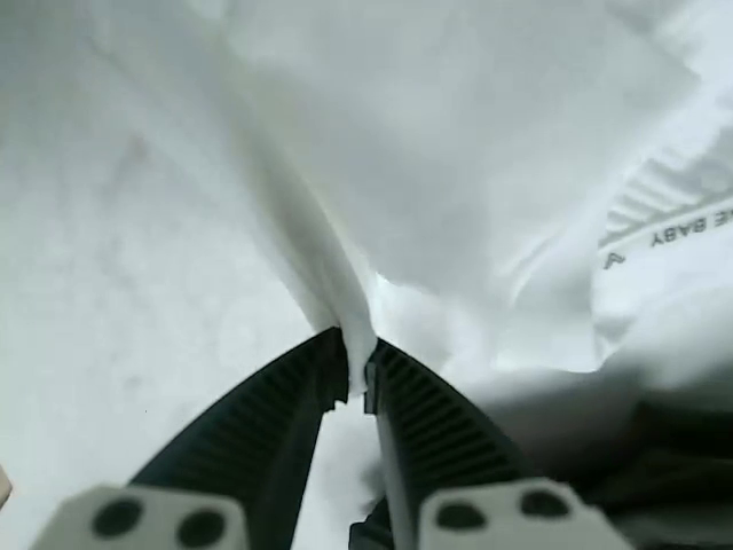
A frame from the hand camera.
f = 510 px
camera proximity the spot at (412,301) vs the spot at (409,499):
The spot at (409,499)
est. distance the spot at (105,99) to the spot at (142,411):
11.6 centimetres
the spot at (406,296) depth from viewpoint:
16.1 centimetres
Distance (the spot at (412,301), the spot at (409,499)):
8.4 centimetres
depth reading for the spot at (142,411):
20.0 centimetres
